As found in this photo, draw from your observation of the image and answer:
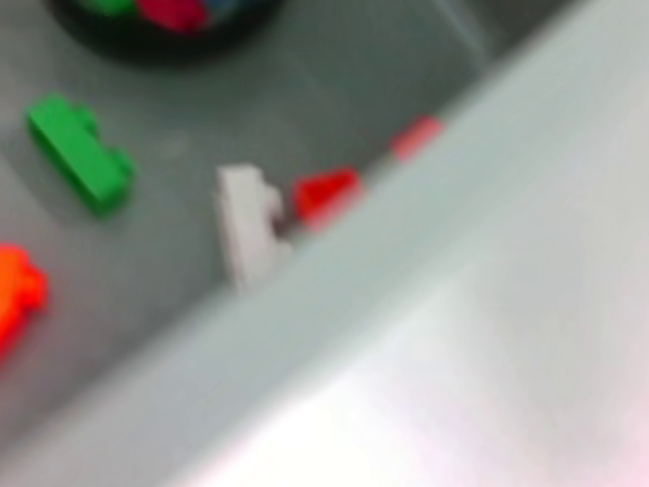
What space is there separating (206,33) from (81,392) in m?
0.09

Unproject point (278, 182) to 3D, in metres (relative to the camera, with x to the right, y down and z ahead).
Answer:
(-0.012, -0.016, 0.236)

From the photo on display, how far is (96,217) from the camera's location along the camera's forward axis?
0.22 meters

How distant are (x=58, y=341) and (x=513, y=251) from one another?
124mm

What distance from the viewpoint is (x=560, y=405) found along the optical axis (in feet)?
0.81

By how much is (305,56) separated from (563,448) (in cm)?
12.5

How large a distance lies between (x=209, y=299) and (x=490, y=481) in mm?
85

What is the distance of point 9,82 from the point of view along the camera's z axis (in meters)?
0.23

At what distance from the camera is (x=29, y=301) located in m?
0.21

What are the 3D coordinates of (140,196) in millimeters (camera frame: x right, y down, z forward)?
(-46, -12, 228)

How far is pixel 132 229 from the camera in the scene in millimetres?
225

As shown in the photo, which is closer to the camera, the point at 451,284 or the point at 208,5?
the point at 208,5

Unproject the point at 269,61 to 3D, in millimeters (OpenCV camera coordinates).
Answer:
(-15, -50, 247)

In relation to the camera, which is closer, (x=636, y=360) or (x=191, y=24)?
(x=191, y=24)

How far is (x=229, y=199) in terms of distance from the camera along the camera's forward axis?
0.713ft

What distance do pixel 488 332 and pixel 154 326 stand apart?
0.295 feet

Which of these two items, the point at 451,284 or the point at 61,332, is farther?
the point at 451,284

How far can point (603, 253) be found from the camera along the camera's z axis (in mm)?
260

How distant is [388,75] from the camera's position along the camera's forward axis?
252 mm

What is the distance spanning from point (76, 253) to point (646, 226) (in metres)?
0.16

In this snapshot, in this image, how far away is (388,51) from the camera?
10.00 inches
